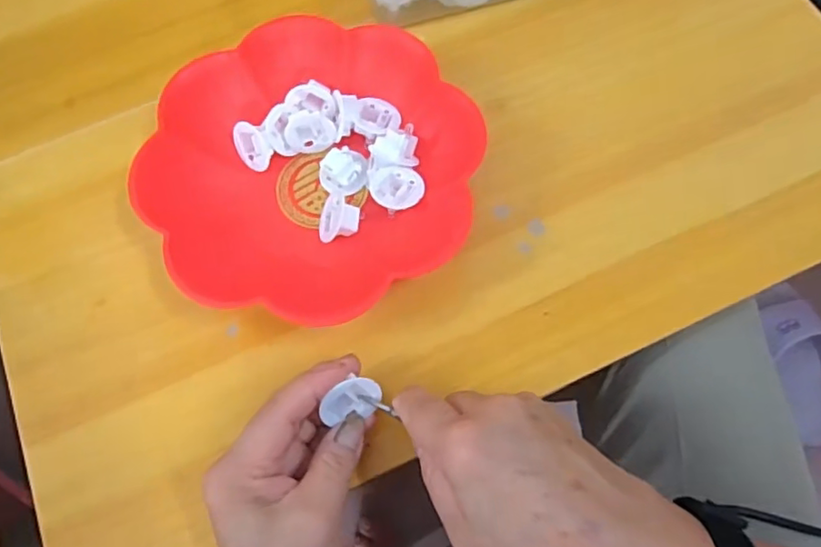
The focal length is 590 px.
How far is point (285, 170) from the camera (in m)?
0.346
